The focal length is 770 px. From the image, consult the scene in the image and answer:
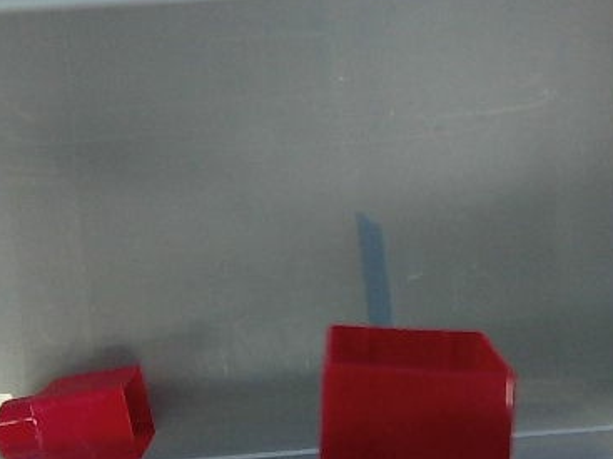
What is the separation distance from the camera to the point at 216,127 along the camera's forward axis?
0.317 metres

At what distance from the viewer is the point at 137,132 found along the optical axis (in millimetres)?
318

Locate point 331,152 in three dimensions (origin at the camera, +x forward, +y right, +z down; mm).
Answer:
(317, 10, -31)

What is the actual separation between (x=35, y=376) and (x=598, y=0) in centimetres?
27.8

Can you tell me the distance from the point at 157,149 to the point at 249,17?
0.065 metres

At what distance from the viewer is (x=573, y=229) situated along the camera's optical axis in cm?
31.7

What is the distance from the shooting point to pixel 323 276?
32.2 centimetres

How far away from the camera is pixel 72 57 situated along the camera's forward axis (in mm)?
315

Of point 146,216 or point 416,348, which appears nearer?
point 416,348

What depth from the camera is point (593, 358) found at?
322 mm

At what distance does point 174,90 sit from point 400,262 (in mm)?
115

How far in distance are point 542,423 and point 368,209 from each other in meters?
0.119

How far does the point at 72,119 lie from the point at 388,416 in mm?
230

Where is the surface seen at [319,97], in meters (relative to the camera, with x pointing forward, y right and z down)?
(0.315, 0.006, -0.053)

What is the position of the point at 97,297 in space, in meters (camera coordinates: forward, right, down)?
(0.325, -0.086, 0.029)

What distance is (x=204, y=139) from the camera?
1.042 feet

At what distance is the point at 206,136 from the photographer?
1.042ft

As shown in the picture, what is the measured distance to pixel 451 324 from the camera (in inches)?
12.70

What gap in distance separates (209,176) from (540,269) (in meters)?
0.143

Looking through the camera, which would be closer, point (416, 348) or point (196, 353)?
point (416, 348)
